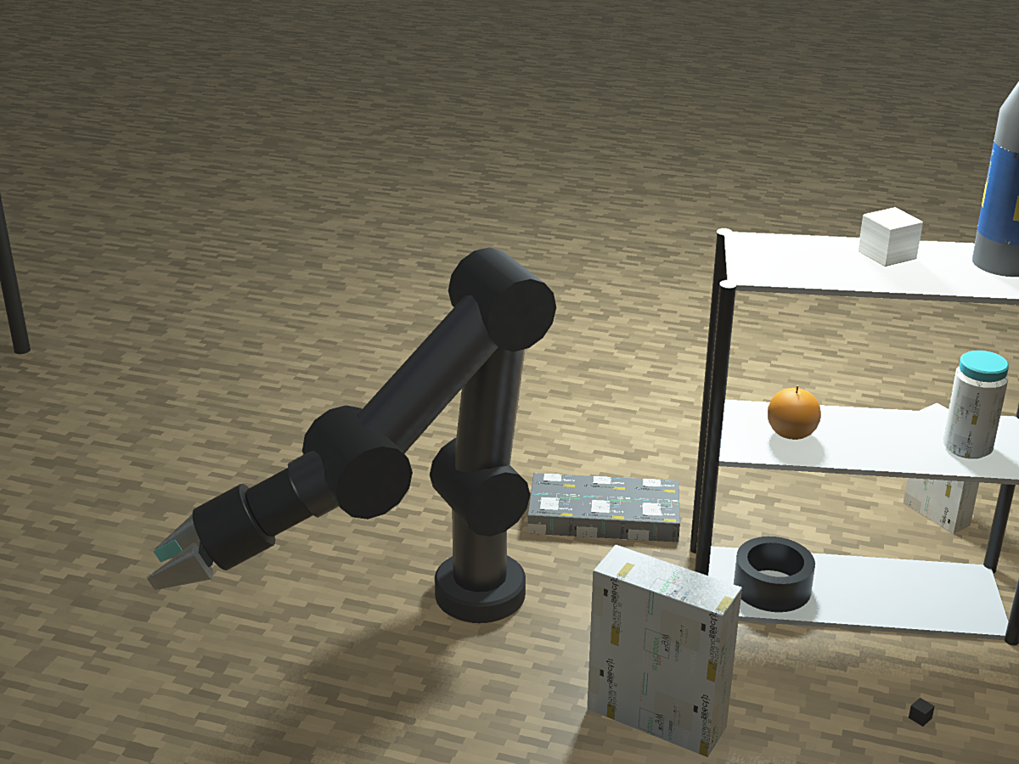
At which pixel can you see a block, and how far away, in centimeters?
(921, 711), 164.6 centimeters

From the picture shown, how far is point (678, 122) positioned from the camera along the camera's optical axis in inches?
139.85

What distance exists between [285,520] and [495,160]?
1.898m

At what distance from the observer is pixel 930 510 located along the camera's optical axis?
201.9 centimetres

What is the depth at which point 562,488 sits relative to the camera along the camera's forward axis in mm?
2032

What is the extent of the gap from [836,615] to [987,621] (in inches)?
7.74

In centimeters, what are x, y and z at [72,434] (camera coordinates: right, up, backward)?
(-70.9, -8.5, -222.2)

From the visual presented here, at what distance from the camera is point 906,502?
80.92 inches

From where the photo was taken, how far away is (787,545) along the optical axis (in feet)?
6.152

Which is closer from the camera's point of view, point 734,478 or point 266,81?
point 734,478

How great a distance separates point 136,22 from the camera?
4.365m

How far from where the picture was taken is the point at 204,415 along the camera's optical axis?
7.461 ft

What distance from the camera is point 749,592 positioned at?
183.0 cm

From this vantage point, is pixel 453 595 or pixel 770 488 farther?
pixel 770 488

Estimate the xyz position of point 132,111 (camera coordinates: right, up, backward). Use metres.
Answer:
(-0.993, 0.713, -3.611)

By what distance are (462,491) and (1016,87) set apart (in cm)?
80.5

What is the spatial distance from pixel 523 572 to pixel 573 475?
0.248m

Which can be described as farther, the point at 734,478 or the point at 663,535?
the point at 734,478
